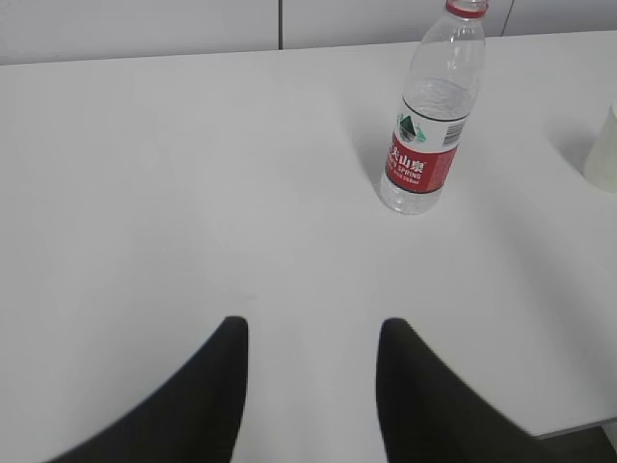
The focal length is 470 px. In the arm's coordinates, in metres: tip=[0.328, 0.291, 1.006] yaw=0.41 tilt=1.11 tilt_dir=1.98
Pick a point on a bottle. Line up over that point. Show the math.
Bottle: pixel (431, 115)
Where the gripper would land: below the image
Error right in the image ≈ 0.097 m
Error up in the image ≈ 0.270 m
Image right, in the arm's axes = (cos(yaw), sin(yaw)) = (cos(0.41), sin(0.41)) = (0.917, 0.399)
Image up, in the arm's axes = (-sin(yaw), cos(yaw)) = (-0.399, 0.917)
Move = error right × image right + error up × image up = 0.097 × (0.917, 0.399) + 0.270 × (-0.399, 0.917) = (-0.019, 0.286) m
New position = tip + move = (0.328, 0.291) + (-0.019, 0.286) = (0.309, 0.577) m
Distance to move = √((-0.019)² + 0.286²) = 0.287 m
Lined up to begin with (within 0.02 m)? 0.287 ≥ 0.02, so no
